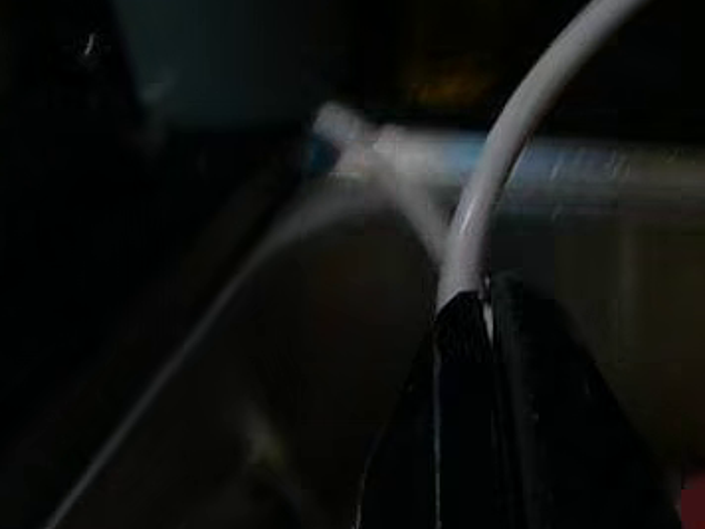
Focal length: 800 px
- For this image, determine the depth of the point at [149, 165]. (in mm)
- 373 millimetres
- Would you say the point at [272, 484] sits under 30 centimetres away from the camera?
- no
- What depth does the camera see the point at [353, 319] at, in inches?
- 15.0 inches
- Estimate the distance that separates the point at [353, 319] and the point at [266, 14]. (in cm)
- 14.6 centimetres
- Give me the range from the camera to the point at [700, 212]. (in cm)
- 34.2 centimetres
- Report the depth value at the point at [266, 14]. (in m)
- 0.351 metres
